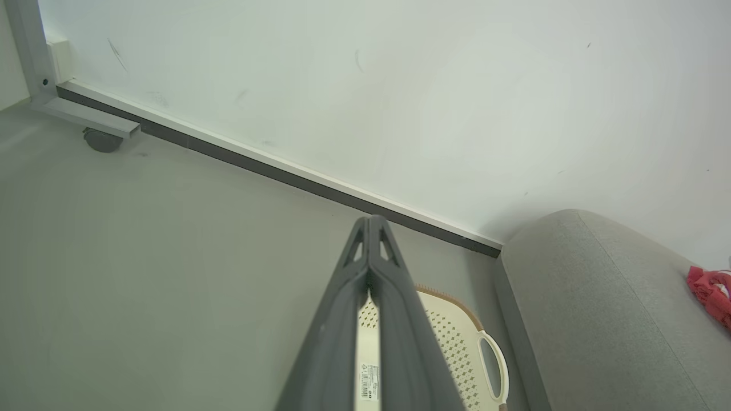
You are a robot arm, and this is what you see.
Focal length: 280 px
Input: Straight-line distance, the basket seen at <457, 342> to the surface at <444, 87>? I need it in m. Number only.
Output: 0.489
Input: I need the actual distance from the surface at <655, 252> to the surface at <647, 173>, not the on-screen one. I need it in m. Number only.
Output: 0.252
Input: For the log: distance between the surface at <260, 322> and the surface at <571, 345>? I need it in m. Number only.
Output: 0.548
